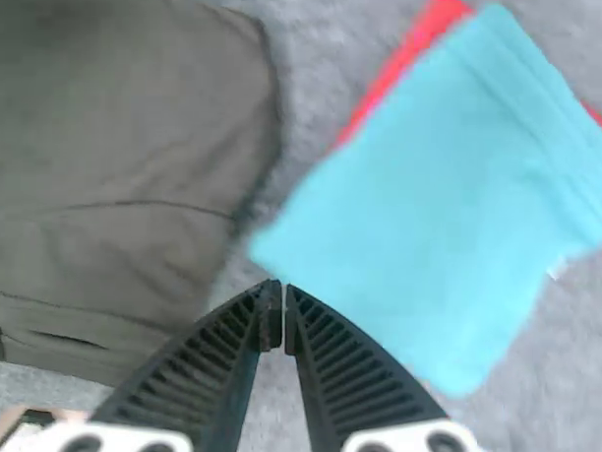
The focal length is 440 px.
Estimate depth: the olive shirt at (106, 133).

Approx. 23.4 centimeters

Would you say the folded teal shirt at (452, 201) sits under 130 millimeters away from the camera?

No

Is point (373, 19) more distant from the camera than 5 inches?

Yes

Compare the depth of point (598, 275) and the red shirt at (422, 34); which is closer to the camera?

The red shirt at (422, 34)

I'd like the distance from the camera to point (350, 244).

Approx. 21.6 centimeters

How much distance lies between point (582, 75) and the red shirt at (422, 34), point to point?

Approx. 10.9 centimeters

